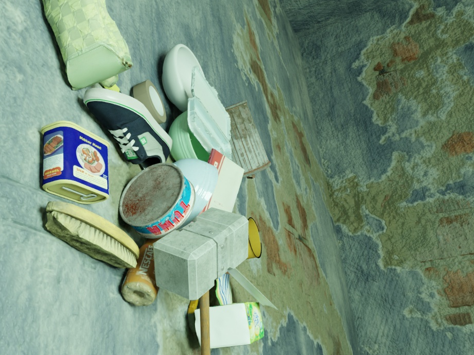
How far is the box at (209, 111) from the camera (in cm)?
108.9
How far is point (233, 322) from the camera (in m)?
0.916
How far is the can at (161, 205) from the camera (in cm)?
82.1
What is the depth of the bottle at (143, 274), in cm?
82.1
